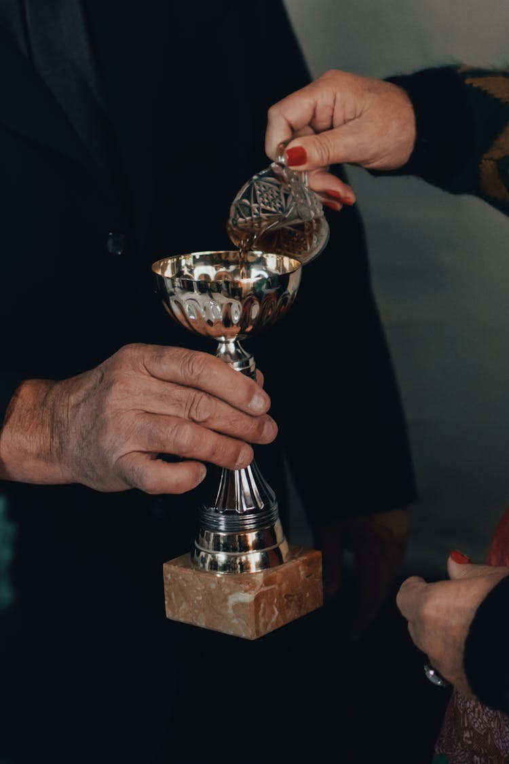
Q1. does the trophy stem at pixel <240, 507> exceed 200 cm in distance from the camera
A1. no

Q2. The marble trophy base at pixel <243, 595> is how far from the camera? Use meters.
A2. 0.839 m

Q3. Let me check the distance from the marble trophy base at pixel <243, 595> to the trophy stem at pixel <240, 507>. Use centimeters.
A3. 5.7 cm

